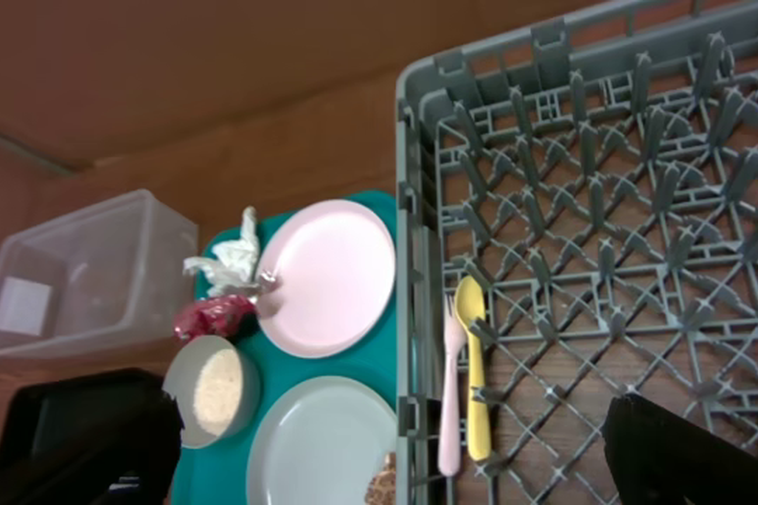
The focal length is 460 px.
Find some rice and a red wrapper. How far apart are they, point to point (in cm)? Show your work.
Rice: pixel (219, 383), depth ≈ 53.6 cm
Red wrapper: pixel (209, 316), depth ≈ 50.4 cm
Gap in the image plane ≈ 8.4 cm
Depth gap = 53.6 − 50.4 = 3.2 cm
Straight-line distance = √(gap in the image plane² + depth gap²) = √(8.4² + 3.2²) = 9.0 cm
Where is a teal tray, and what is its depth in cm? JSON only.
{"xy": [209, 476], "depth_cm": 51.3}
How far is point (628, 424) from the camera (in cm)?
8.7
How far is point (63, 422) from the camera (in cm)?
64.0
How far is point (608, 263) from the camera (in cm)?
38.1
